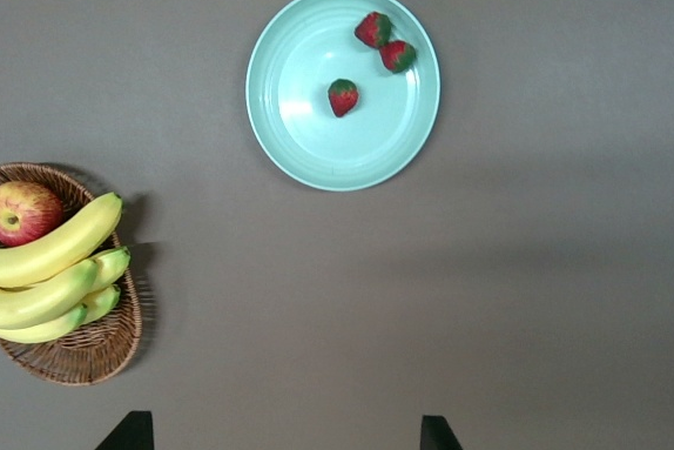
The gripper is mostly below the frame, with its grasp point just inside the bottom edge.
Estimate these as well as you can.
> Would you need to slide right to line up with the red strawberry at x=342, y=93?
yes
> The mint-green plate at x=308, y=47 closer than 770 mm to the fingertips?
yes
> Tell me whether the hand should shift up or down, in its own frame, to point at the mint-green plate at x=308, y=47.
It's up in the gripper's frame.
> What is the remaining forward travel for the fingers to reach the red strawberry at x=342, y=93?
Still 31.3 cm.
